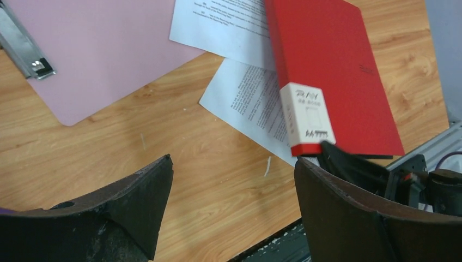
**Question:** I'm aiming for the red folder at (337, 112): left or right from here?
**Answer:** right

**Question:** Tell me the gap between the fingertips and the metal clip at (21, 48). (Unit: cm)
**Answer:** 28.0 centimeters

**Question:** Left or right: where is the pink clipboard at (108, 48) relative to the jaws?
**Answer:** left

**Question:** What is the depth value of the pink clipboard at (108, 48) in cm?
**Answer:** 29.3 centimeters

